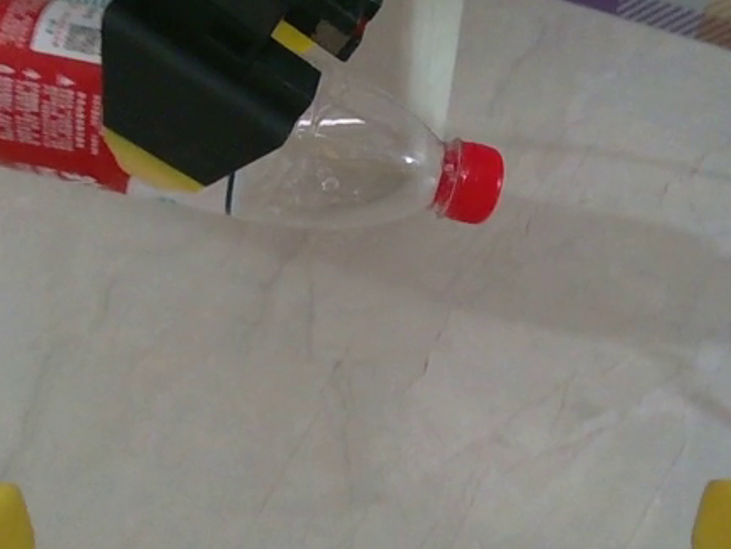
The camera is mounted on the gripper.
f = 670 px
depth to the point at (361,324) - 43 centimetres.
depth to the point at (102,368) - 42 centimetres.
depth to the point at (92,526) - 35 centimetres.
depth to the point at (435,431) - 38 centimetres.
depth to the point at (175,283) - 46 centimetres.
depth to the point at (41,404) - 40 centimetres.
